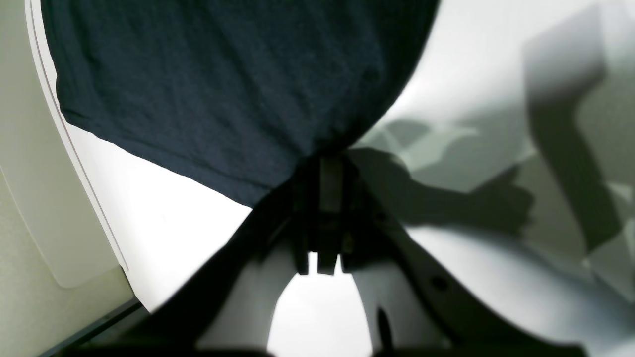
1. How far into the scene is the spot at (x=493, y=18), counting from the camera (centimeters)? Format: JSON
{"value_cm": 7.3}
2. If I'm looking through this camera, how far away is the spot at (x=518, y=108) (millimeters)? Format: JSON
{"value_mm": 79}
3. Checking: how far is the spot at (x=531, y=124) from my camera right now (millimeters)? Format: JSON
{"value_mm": 79}
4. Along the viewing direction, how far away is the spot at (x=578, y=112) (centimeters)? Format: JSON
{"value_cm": 7.2}
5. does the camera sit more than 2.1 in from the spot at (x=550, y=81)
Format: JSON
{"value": true}
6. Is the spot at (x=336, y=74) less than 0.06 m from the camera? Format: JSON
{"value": false}
